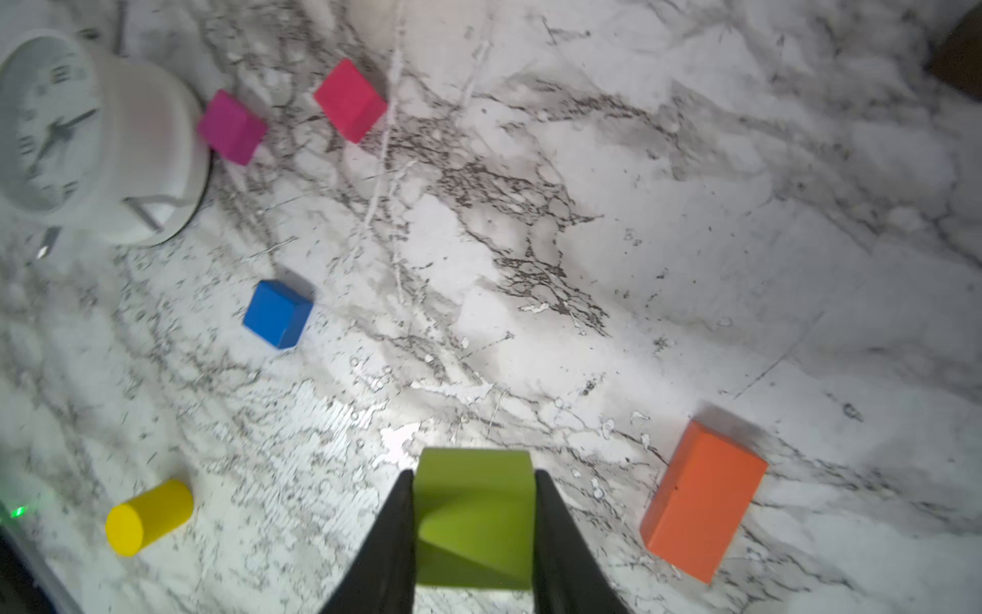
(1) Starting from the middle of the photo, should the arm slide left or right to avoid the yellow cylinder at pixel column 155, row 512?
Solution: Right.
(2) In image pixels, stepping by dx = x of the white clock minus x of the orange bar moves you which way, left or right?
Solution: Left.
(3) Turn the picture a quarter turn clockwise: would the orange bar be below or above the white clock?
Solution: Below.
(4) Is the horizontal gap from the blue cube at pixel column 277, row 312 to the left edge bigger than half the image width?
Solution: No.
